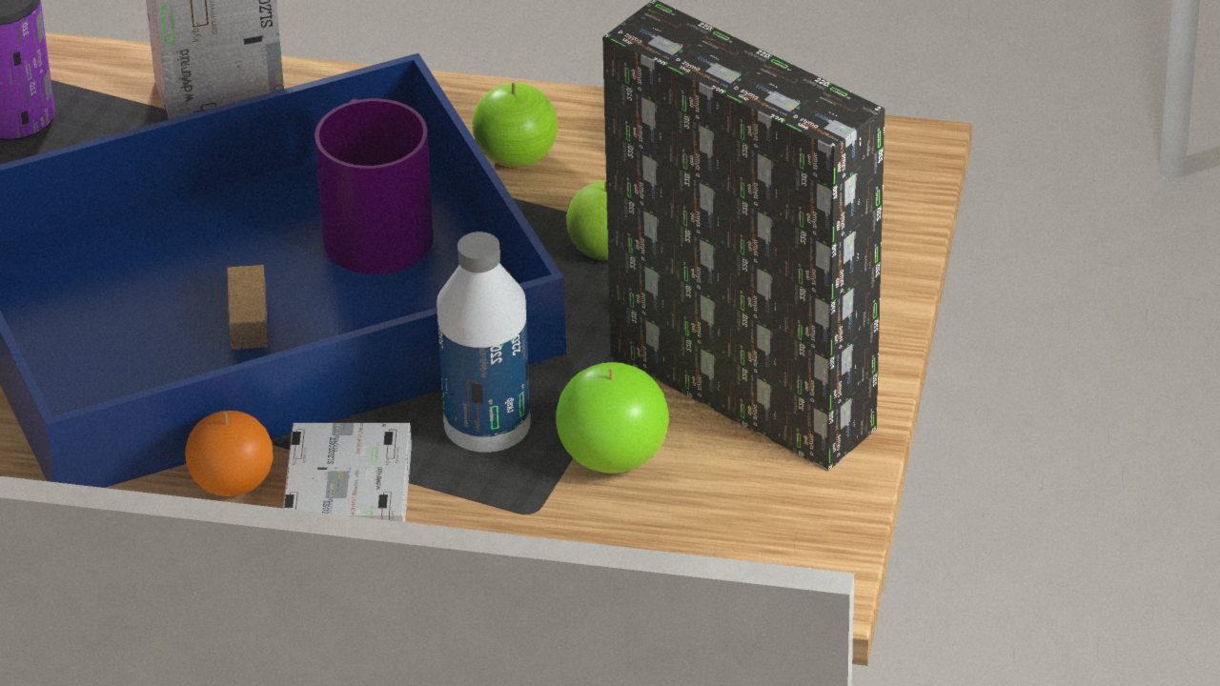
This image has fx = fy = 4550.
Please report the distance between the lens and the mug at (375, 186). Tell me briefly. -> The camera sees the mug at (375, 186) at a depth of 3.43 m.
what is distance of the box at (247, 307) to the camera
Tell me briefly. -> The depth of the box at (247, 307) is 3.42 m.
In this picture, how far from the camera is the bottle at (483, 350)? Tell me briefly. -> Relative to the camera, the bottle at (483, 350) sits at a depth of 3.27 m.
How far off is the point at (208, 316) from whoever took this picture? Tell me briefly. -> In this image, the depth of the point at (208, 316) is roughly 3.45 m.
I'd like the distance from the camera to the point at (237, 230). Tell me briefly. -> The depth of the point at (237, 230) is 3.53 m.
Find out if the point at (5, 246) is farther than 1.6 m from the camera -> Yes
